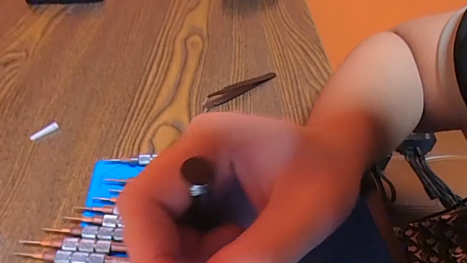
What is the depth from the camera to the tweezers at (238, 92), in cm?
38.2
